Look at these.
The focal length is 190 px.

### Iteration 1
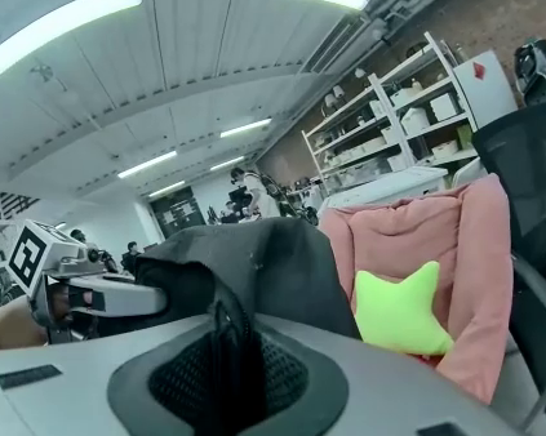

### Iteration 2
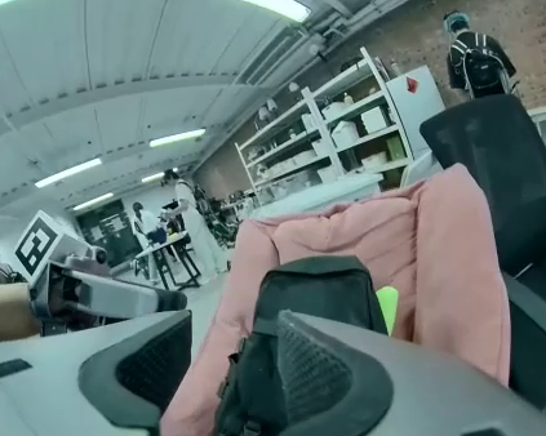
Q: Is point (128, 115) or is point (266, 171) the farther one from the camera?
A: point (266, 171)
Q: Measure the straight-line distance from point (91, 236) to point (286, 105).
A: 5.44 m
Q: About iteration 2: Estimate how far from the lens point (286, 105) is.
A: 3.55 m
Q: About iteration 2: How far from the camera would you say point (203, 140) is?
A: 4.60 m
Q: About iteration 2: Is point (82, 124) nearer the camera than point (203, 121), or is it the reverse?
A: point (82, 124)
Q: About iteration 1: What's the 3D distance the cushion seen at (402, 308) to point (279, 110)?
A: 5.09 m
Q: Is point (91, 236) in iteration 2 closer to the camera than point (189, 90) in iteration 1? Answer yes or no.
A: no
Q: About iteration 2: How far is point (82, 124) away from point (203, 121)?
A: 2.64 m
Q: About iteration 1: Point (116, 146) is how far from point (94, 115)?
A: 1.04 m
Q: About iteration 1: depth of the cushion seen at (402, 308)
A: 0.48 m
